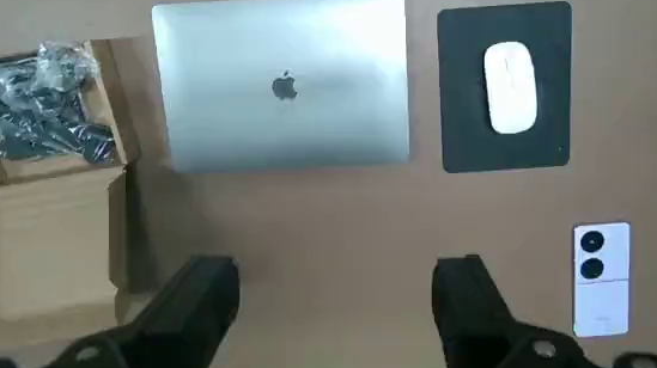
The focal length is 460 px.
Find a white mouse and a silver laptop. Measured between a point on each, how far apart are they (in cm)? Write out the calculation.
White mouse: at (510, 74), depth ≈ 55.3 cm
Silver laptop: at (275, 83), depth ≈ 57.4 cm
Difference across the image ≈ 28.4 cm
Depth difference = 57.4 − 55.3 = 2.1 cm
Straight-line distance = √(difference across the image² + depth difference²) = √(28.4² + 2.1²) = 28.5 cm
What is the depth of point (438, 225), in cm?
61.4
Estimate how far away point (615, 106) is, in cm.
58.2
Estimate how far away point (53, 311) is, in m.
0.536
